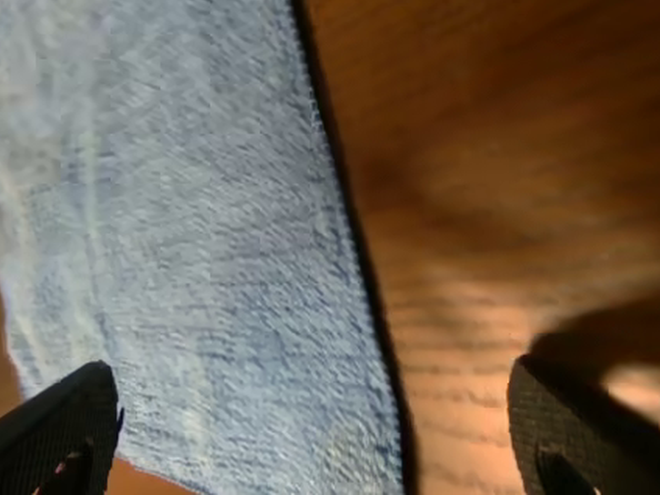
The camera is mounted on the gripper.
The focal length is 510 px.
The cloth at (142,139): still ahead of the fingertips after they advance 20 cm in the direction they face?
Answer: nope
The gripper should point straight at the cloth at (142,139). How far must it move in each in-plane direction? Reply in plain English.
Answer: 5.4 cm left and 2.4 cm up should do it.
